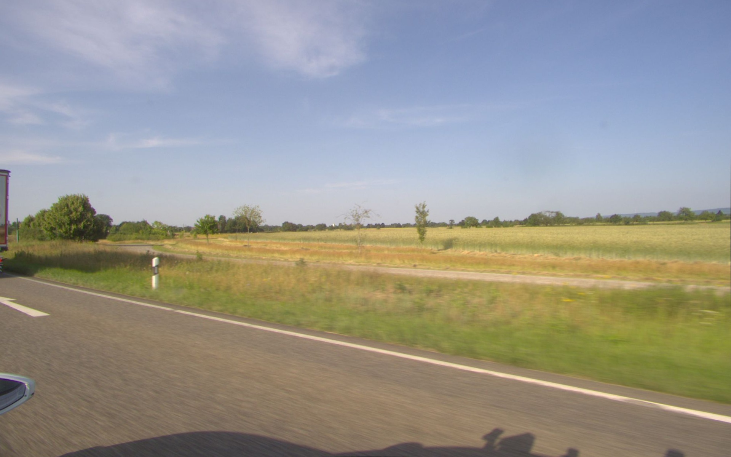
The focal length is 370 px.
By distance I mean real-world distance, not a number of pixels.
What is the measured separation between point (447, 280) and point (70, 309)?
37.0ft

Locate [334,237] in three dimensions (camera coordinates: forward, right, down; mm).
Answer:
(60148, -5027, 350)

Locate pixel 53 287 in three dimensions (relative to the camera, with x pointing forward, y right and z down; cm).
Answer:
(1131, -945, 152)

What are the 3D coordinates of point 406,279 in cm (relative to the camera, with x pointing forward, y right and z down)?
(1373, 150, 156)

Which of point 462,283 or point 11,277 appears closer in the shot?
point 462,283

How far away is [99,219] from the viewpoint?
175ft

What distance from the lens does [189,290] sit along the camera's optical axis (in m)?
9.58

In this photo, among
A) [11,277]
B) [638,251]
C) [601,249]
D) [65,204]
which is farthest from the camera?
[65,204]

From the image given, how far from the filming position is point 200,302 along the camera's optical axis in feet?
27.9

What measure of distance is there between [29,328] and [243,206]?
3190 cm

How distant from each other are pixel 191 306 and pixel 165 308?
529 mm

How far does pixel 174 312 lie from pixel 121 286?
4.35 meters

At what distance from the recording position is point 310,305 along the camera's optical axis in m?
9.14

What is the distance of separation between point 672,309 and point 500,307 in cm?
301

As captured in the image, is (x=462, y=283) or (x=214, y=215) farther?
(x=214, y=215)

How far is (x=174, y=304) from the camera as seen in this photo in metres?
8.74

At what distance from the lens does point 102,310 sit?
7903 mm

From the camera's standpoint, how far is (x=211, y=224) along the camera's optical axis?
164 feet

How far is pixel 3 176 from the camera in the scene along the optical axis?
563 inches

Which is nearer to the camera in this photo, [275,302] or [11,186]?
[275,302]

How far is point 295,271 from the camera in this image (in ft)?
44.4

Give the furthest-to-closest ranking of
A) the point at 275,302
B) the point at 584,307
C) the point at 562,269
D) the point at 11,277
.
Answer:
the point at 562,269 > the point at 11,277 > the point at 275,302 > the point at 584,307

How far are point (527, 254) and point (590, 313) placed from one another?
26151mm
